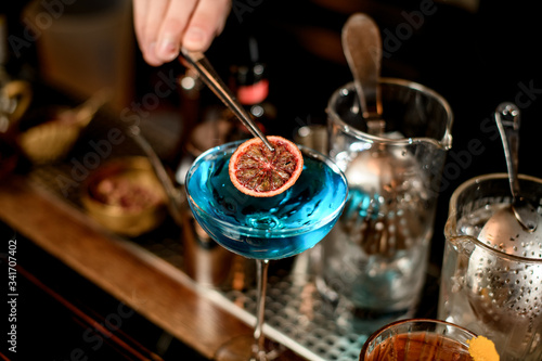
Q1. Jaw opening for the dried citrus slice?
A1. 4.8 cm

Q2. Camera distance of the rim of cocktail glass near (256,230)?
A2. 52.6 cm

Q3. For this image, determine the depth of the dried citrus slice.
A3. 56.2 cm

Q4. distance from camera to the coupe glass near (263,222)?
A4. 55.1 cm

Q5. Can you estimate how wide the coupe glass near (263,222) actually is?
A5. 9.0 cm

